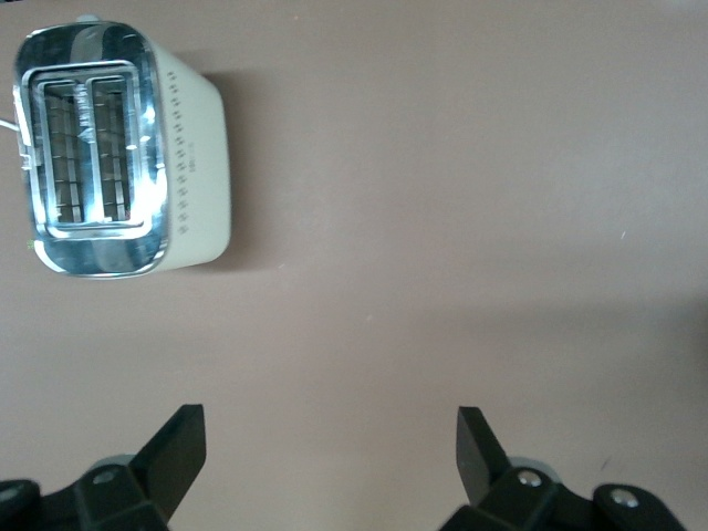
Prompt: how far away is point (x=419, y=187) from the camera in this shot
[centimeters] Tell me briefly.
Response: The camera is separated from point (x=419, y=187) by 56.1 cm.

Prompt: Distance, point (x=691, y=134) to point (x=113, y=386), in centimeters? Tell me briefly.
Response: Point (x=113, y=386) lies at a distance from point (x=691, y=134) of about 85.7 cm.

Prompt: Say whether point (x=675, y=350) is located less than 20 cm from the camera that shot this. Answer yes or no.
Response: No.

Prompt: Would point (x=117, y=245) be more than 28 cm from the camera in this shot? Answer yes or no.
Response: Yes.

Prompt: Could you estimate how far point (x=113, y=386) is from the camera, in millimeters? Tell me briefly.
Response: Point (x=113, y=386) is at a depth of 643 mm.

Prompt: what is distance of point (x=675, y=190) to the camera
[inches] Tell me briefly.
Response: From the viewpoint of this photo, point (x=675, y=190) is 20.7 in away.

